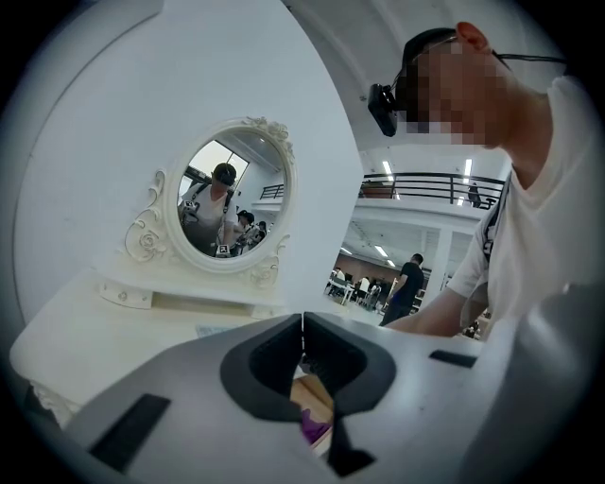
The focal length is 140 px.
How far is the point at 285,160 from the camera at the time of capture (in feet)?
2.06

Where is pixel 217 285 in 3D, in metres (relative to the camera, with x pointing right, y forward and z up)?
(-0.352, 0.535, -0.175)

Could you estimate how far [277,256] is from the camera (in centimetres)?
72.0

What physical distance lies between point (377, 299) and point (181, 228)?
544.1 centimetres

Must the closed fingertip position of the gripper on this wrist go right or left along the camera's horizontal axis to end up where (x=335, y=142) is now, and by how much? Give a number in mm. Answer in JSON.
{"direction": "right", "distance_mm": 215}

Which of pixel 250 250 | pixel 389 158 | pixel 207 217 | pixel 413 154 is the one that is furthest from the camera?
pixel 389 158

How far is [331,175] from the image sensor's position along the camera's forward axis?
2.907 feet

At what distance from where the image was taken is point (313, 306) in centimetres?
108.2

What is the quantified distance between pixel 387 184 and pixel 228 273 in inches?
142.37

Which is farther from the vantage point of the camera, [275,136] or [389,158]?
[389,158]

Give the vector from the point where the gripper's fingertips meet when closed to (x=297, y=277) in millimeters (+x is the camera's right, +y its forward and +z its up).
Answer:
(-39, 752, -158)

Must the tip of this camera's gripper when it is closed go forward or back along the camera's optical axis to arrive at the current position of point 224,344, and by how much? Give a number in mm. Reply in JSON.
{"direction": "back", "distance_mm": 51}

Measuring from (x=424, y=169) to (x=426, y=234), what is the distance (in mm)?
2009

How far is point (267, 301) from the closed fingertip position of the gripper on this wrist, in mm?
548

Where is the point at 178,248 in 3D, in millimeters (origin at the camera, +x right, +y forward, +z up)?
(-430, 406, -17)

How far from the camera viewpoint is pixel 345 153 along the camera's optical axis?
0.96 metres

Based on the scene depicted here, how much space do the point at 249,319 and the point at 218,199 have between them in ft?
1.69

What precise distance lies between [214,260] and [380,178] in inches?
154.61

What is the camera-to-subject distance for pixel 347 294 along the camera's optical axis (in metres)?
4.83

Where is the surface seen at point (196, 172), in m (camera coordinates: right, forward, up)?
(-0.389, 0.423, 0.260)

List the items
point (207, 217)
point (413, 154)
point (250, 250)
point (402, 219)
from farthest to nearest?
1. point (413, 154)
2. point (402, 219)
3. point (250, 250)
4. point (207, 217)

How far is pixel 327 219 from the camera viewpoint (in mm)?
958

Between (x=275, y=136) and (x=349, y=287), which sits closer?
(x=275, y=136)

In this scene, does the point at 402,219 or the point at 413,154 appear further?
the point at 413,154

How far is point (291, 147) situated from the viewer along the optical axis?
0.61 m

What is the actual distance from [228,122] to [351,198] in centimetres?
101.2

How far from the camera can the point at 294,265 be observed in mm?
824
